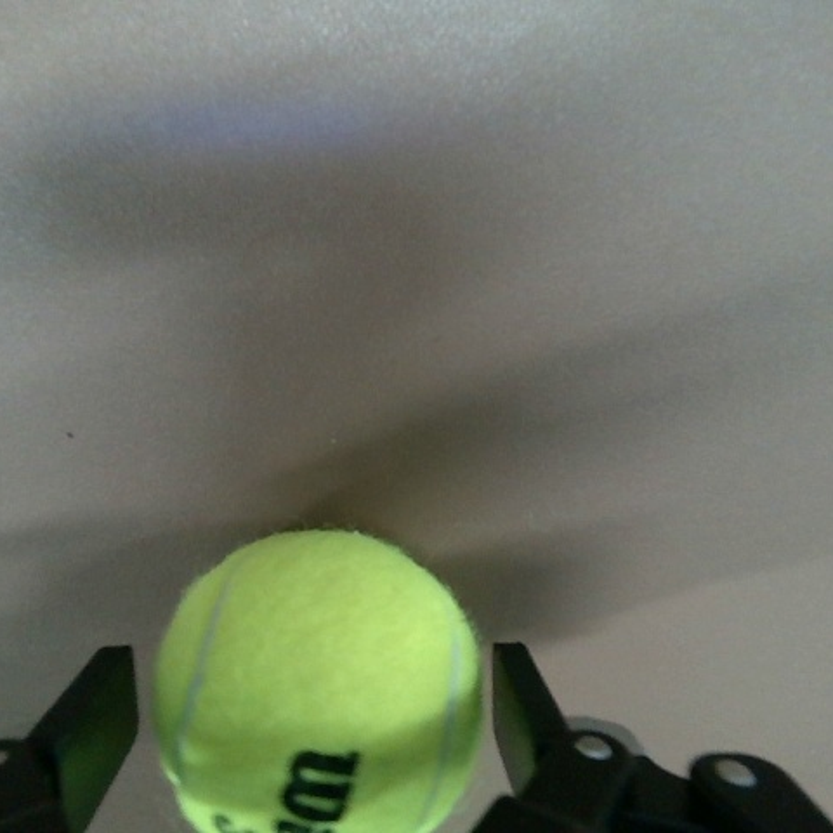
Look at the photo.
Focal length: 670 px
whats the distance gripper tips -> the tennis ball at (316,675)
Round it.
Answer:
0.06 metres
